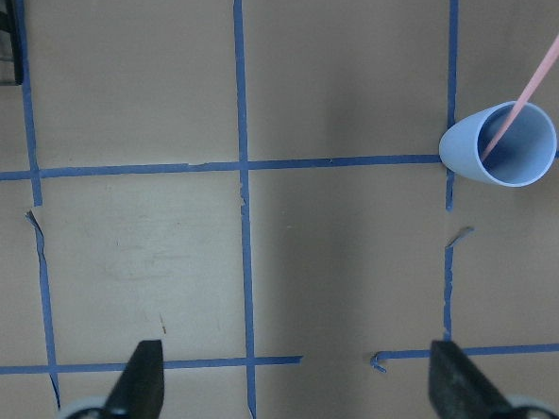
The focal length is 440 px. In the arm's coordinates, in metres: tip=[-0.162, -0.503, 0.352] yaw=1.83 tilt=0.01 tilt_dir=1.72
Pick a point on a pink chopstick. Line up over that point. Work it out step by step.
Pink chopstick: at (524, 97)
Where the gripper would land: (267, 211)
Offset right in the picture ≈ 0.222 m
Offset up in the picture ≈ 0.115 m
Picture right, in the arm's axes = (cos(yaw), sin(yaw)) = (cos(1.83), sin(1.83)) = (-0.256, 0.967)
Picture up, in the arm's axes = (-sin(yaw), cos(yaw)) = (-0.967, -0.256)
Move = offset right × picture right + offset up × picture up = 0.222 × (-0.256, 0.967) + 0.115 × (-0.967, -0.256) = (-0.168, 0.185) m
Target = tip + move = (-0.162, -0.503) + (-0.168, 0.185) = (-0.330, -0.318) m
Distance to move = √((-0.168)² + 0.185²) = 0.250 m
Lined up before moving (within 0.02 m)? 0.250 ≥ 0.02, so no
